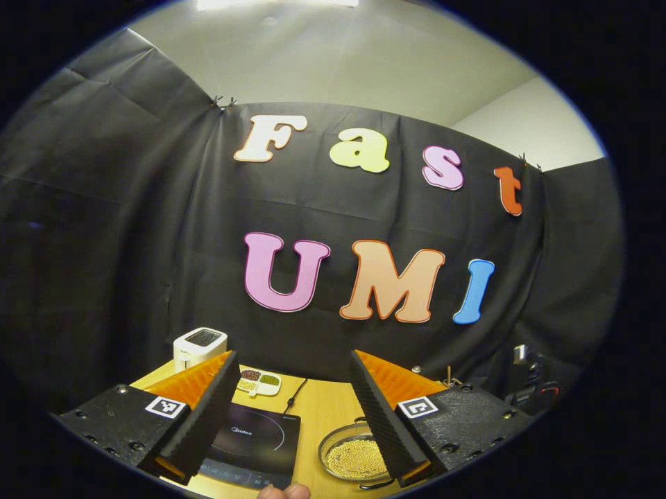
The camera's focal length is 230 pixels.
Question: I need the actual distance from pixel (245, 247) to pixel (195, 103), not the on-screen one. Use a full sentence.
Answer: The segment joining pixel (245, 247) and pixel (195, 103) has a length of 0.791 m.

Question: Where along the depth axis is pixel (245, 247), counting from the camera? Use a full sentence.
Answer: The camera depth at pixel (245, 247) is 0.733 m.

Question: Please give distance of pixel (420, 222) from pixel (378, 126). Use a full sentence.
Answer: Pixel (420, 222) and pixel (378, 126) are 0.476 m apart.

